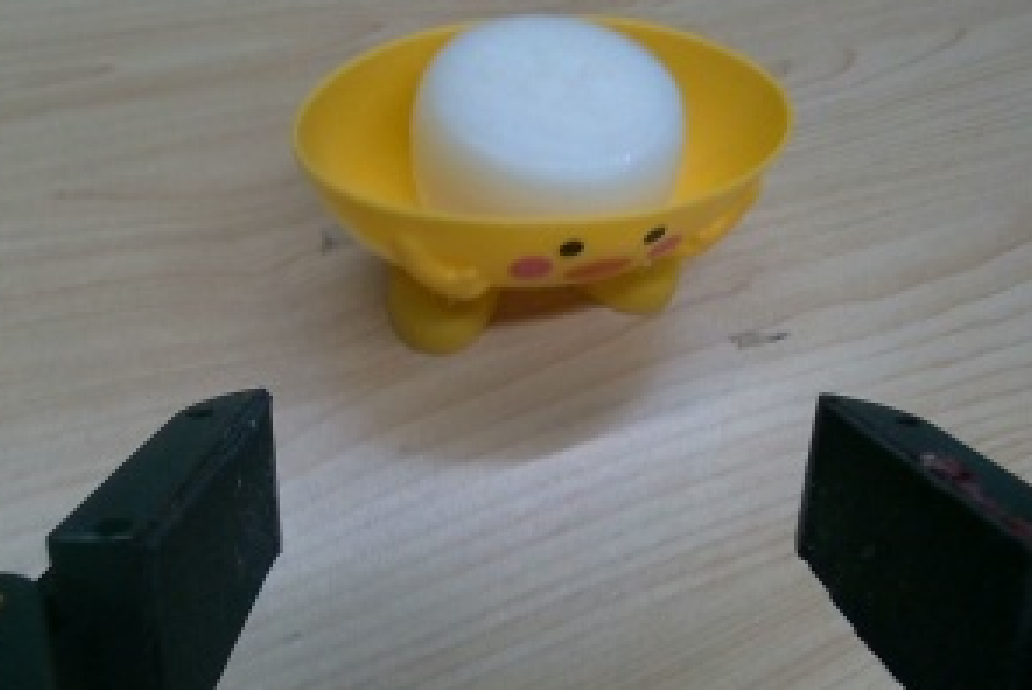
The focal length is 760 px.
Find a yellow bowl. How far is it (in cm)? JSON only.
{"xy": [722, 134], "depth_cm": 20.9}
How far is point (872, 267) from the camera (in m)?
0.246
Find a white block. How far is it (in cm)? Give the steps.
Location: (547, 117)
Endpoints: (414, 115), (683, 115)
Span in the image = 683 - 414 = 269 px
Physical span ≈ 6.3 cm
Distance from the camera = focal length · physical span / span in the image = 760 · 6.3 / 269 = 17.8 cm
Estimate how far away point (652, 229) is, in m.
0.174
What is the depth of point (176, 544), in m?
0.069
